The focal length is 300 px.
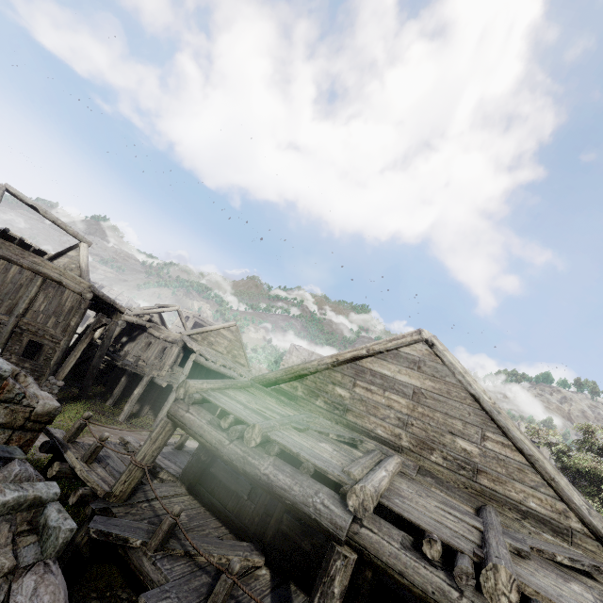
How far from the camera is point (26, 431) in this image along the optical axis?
5.60m

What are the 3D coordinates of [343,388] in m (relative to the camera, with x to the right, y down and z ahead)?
(1.12, 2.33, 8.07)

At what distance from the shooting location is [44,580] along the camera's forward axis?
385cm

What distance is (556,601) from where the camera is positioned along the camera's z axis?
3.68 m

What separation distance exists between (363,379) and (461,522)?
356cm

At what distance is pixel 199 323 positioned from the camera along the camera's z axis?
4638 centimetres

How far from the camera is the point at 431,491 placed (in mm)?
5879

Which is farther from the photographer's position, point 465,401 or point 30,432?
point 465,401

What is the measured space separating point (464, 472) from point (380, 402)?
215 centimetres

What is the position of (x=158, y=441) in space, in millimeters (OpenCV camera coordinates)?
(-3144, 3082, 6641)

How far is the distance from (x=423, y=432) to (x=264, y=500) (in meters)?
4.08

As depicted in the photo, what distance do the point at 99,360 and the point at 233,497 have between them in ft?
46.8

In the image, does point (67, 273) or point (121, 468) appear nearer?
point (121, 468)

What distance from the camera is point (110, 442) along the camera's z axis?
9.04 metres

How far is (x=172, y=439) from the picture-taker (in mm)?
17625

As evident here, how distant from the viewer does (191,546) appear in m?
5.77

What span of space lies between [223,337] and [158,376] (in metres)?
6.35

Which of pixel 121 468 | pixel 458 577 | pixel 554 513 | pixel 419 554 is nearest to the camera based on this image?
pixel 458 577

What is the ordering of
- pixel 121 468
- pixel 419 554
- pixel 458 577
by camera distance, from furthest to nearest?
1. pixel 121 468
2. pixel 419 554
3. pixel 458 577

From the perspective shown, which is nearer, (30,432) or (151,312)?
(30,432)

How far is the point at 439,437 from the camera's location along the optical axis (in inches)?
263

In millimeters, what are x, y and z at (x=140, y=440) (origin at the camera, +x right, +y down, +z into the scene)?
(-8155, 7055, 15305)

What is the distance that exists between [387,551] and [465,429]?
335 centimetres
